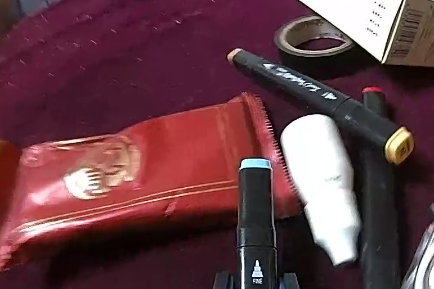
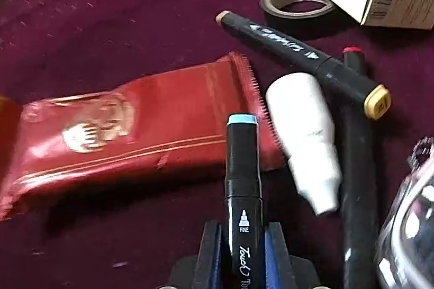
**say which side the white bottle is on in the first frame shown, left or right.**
right

